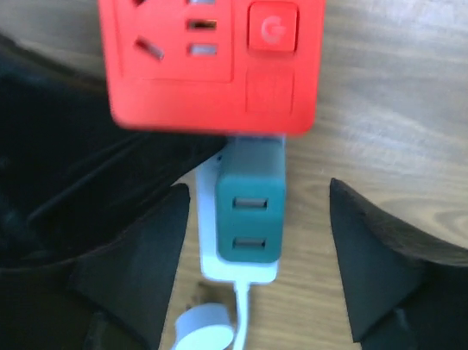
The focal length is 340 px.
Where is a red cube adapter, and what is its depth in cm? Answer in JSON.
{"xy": [211, 18], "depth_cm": 8.8}
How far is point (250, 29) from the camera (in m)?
0.089
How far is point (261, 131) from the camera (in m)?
0.099
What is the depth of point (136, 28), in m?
0.090
